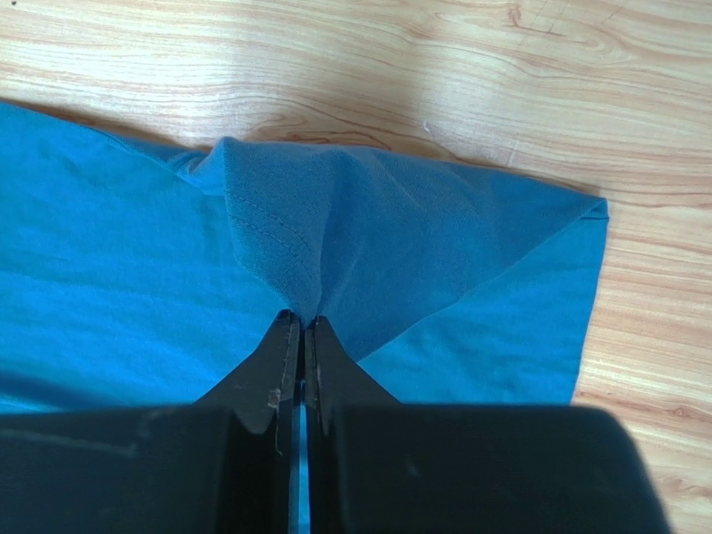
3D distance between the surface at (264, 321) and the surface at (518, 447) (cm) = 27
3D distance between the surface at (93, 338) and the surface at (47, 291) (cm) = 4
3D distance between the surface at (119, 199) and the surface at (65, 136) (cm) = 4
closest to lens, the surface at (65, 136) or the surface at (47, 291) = surface at (65, 136)
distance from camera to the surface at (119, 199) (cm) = 26
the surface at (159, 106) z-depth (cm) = 24
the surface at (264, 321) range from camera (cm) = 29
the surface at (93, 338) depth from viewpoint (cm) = 31
